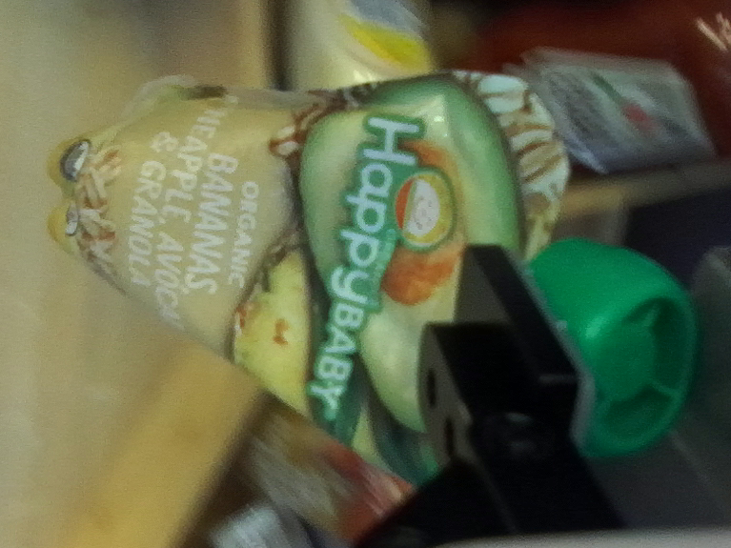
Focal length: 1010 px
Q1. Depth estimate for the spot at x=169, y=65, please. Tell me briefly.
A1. 39.3 cm.

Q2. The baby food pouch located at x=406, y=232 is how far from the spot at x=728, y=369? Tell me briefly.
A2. Approximately 6.2 cm.

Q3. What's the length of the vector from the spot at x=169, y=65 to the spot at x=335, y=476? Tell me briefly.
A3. Best guess: 17.6 cm.

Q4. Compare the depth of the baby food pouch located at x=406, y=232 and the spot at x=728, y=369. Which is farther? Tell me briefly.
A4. Looks like the baby food pouch located at x=406, y=232.

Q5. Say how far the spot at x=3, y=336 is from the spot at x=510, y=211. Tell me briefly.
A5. ~25.3 cm

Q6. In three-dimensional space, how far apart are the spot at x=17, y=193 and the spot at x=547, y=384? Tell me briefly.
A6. ~29.3 cm

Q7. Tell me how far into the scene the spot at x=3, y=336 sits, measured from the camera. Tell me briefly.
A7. About 37.6 cm.

